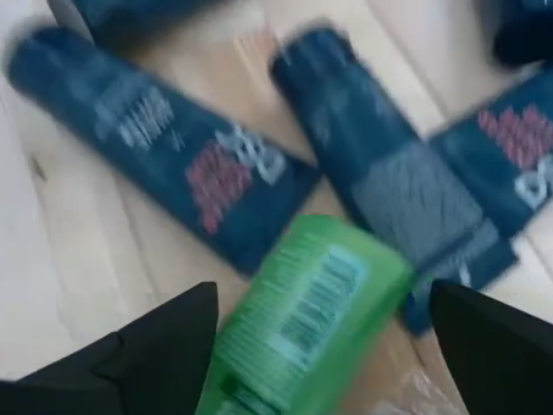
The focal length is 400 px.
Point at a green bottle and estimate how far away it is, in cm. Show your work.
Pixel: (332, 282)
Opposite edges: (237, 311), (349, 381)
Size in the image = sqrt((349 - 237)^2 + (381 - 311)^2) = 132 px
Real size ≈ 3.5 cm
Distance from the camera = focal length * real size / size in the image = 400 * 3.5 / 132 = 10.6 cm
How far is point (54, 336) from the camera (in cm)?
11.9
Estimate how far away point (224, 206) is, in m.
0.127
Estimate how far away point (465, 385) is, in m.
0.090
